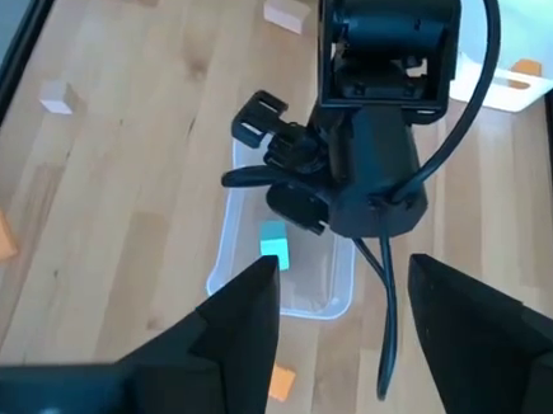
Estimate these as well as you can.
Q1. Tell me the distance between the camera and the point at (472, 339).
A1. 71 mm.

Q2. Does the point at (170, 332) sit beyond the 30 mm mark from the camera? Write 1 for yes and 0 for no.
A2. 1

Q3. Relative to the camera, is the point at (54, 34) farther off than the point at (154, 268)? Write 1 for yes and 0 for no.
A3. 1

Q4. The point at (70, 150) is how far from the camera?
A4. 526 mm or so.

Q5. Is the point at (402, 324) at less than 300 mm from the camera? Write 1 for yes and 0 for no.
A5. 0

